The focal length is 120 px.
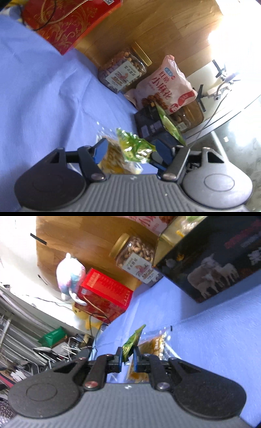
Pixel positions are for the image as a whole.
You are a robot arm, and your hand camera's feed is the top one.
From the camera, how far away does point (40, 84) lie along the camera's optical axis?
149 mm

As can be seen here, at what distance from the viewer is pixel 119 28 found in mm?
325

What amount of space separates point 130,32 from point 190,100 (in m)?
0.370

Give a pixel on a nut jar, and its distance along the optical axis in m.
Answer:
(122, 74), 0.342 m

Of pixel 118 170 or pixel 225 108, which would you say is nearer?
pixel 118 170

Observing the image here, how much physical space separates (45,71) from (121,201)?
9.03 inches

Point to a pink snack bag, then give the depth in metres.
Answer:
[164, 87], 0.423 metres

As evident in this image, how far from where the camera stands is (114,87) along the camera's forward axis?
373 millimetres

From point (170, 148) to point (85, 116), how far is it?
0.548 feet

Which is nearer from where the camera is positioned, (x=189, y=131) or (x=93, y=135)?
(x=93, y=135)

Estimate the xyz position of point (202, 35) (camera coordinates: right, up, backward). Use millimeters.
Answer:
(265, 290, -341)

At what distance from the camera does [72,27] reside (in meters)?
0.203

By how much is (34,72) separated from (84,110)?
0.120m

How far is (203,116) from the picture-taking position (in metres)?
0.666

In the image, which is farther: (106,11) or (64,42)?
(64,42)

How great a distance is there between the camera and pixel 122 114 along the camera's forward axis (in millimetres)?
351

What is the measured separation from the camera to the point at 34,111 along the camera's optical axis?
0.404 feet

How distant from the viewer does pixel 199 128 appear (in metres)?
0.727

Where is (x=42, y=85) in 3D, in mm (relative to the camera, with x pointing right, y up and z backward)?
(-146, 42, -152)
